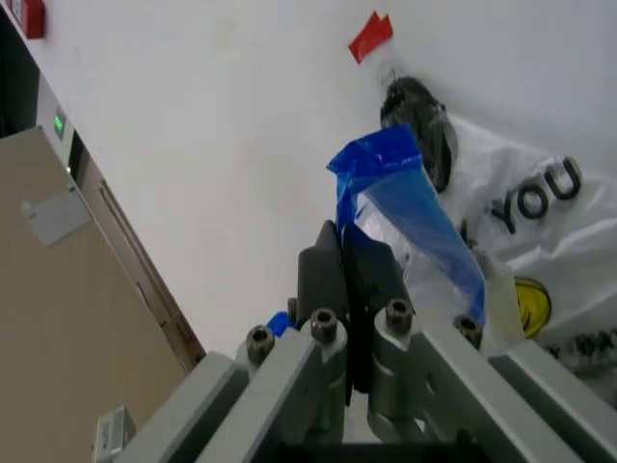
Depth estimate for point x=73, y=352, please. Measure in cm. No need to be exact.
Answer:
164
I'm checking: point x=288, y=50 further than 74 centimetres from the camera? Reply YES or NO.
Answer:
NO
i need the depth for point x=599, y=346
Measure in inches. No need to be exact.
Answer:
13
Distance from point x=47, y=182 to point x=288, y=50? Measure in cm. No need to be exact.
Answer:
197
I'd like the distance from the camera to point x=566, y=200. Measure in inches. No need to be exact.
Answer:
13
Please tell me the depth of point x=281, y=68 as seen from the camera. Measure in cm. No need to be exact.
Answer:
50
